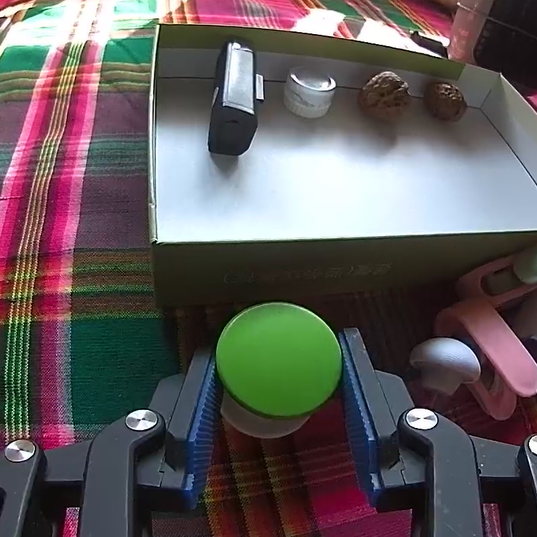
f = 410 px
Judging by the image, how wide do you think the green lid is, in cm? Looks like 3.2 centimeters.
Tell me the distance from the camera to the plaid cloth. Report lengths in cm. It's about 11.6 centimeters away.
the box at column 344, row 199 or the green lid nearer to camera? The green lid is in front.
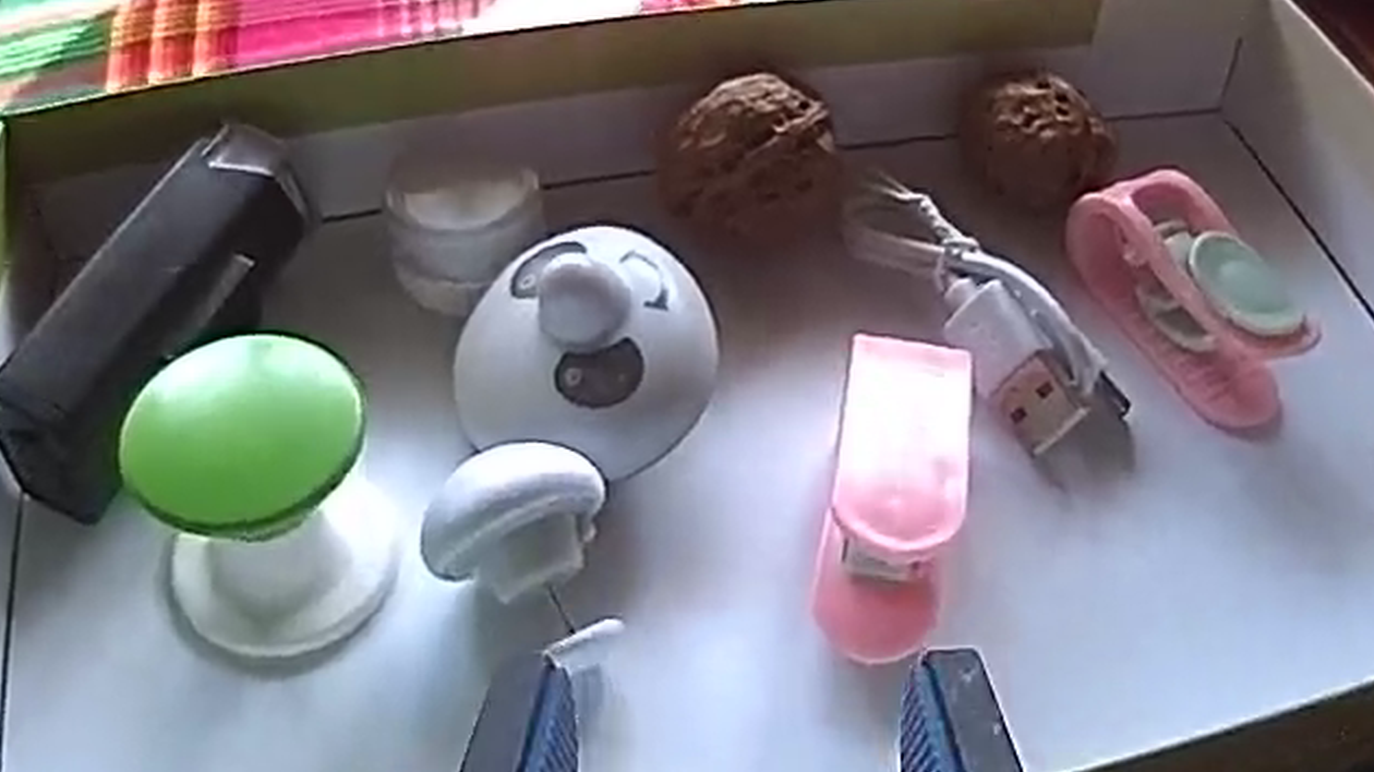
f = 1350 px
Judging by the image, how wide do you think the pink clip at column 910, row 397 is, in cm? Looks like 1.7 centimeters.
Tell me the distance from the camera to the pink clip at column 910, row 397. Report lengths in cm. It's about 18.2 centimeters away.
